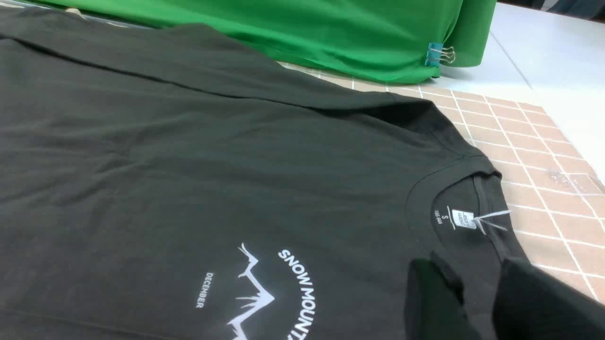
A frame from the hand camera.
Measure how far the clip at (437, 53) and the white label at (463, 219) are from each other. Around 11.7 in, point to point.
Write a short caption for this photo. A dark T-shirt with a white mountain print lies spread out on a tiled surface.
What distance is the clip at (437, 53) from the camera at? Roughly 23.2 in from the viewpoint.
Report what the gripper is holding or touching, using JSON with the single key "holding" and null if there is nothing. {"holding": null}
Tell me the distance between the camera and the white label at (463, 219). It's about 14.9 in away.
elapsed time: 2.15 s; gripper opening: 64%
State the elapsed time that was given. The elapsed time is 2.15 s.
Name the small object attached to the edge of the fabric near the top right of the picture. a blue binder clip
I'd like the distance from the camera to the surface at (98, 72). I'd estimate 18.9 in.
